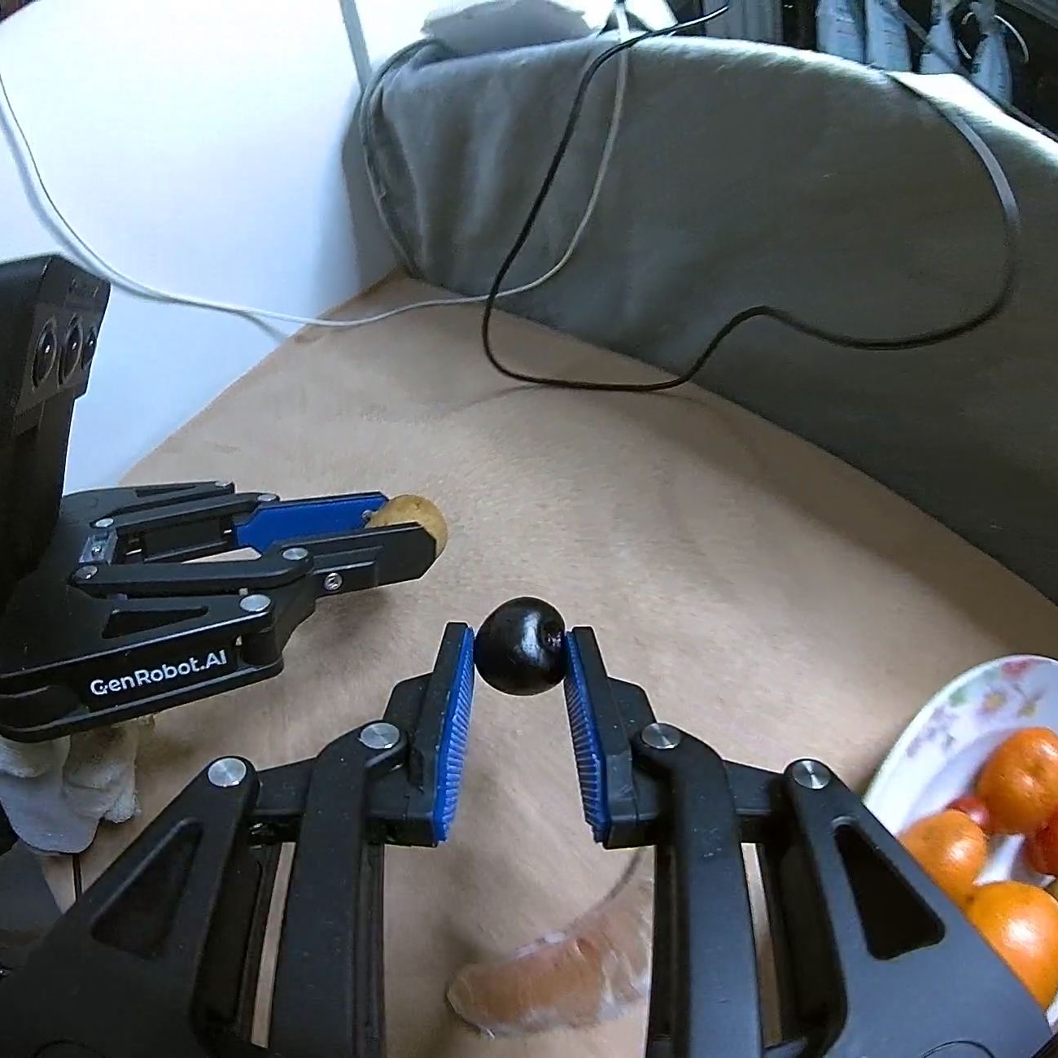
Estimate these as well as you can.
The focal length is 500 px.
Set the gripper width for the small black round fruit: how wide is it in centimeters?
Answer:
2.1 cm
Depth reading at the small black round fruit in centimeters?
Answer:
11.0 cm
